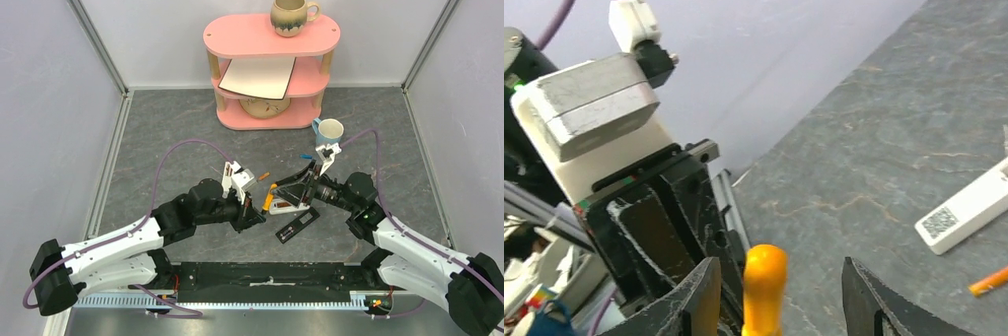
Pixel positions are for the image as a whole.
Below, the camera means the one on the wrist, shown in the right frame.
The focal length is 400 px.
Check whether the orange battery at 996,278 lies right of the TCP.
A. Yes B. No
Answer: A
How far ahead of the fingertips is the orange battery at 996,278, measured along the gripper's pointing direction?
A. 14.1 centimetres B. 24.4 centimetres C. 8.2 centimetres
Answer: C
